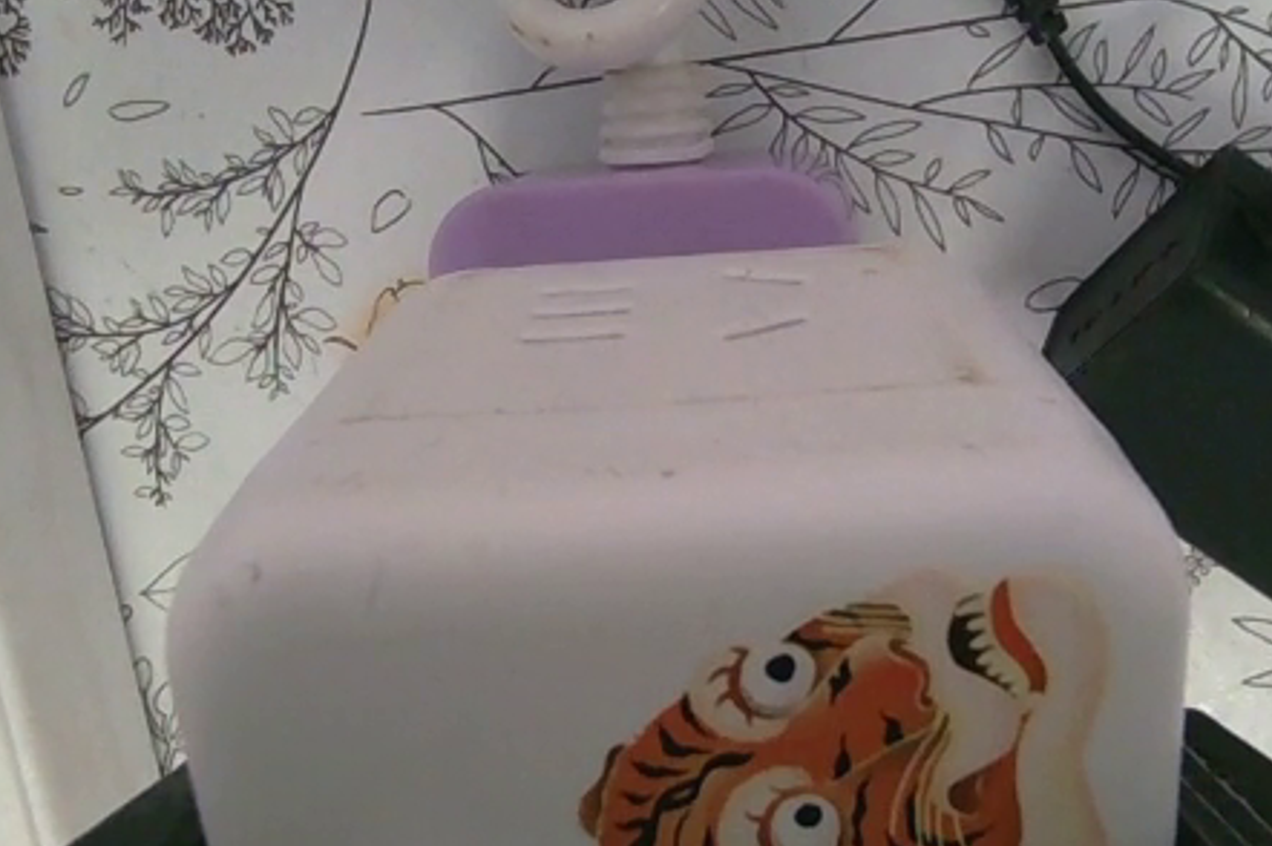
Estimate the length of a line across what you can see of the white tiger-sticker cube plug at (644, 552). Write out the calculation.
Physical size ≈ 5.4 cm
Edge pixels: (194, 552), (1178, 552)
Size in the image = 1178 - 194 = 984 px
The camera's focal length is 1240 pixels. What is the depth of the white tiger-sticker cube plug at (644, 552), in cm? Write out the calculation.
Distance from the camera = focal length · physical size / size in the image = 1240 · 5.4 / 984 = 6.8 cm
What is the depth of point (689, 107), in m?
0.152
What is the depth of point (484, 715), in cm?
6.8
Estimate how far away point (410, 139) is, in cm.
17.0
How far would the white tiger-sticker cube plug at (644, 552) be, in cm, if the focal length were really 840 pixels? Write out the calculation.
Distance from the camera = focal length · physical size / size in the image = 840 · 5.4 / 984 = 4.6 cm
